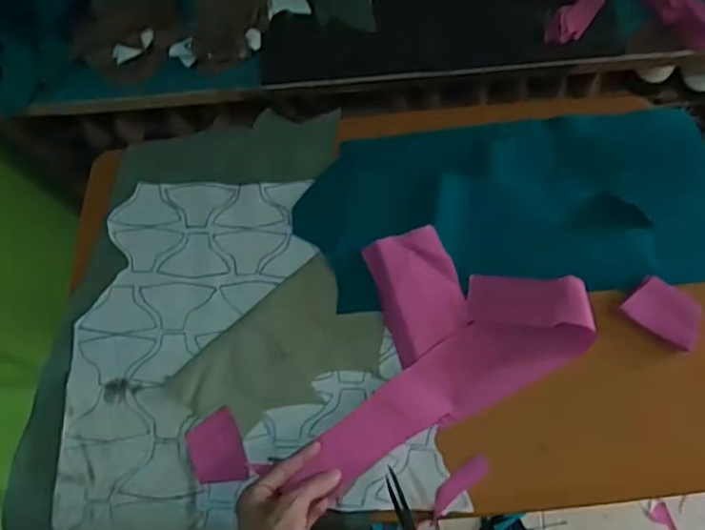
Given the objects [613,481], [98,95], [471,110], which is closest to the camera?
[613,481]

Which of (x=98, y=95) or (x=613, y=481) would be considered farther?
(x=98, y=95)

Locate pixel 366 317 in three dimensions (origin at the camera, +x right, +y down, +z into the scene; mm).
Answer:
(16, 61, 688)

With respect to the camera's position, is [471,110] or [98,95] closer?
[98,95]

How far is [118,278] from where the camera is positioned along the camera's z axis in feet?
2.385

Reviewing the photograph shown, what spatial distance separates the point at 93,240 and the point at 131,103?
283 millimetres

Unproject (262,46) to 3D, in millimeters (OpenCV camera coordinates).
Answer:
(-139, -337, 925)

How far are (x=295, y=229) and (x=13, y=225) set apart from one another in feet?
2.360

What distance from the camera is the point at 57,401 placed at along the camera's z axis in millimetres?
677

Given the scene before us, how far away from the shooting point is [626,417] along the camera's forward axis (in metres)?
0.594

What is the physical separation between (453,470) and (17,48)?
35.08 inches

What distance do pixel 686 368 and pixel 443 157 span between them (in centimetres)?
34.9

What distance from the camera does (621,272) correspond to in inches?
26.64

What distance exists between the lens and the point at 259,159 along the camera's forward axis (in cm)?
78.6

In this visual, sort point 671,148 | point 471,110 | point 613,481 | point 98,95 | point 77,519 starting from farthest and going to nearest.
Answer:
point 471,110 > point 98,95 > point 671,148 > point 77,519 > point 613,481

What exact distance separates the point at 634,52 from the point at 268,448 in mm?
762

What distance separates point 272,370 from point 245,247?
0.155m

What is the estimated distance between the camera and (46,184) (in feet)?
3.914

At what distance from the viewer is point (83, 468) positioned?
65.4cm

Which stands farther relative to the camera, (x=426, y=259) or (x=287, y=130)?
(x=287, y=130)

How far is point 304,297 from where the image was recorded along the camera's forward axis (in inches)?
27.70

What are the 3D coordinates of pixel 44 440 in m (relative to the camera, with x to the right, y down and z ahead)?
(-0.347, 0.198, 0.674)

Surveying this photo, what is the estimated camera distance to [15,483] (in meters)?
0.660
